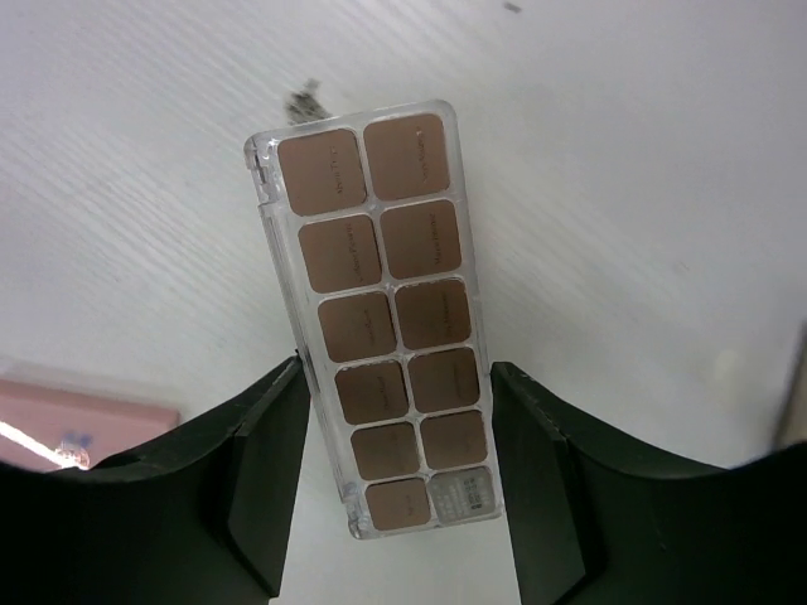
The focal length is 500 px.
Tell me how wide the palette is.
Around 51 millimetres.

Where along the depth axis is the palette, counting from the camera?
Around 122 millimetres.

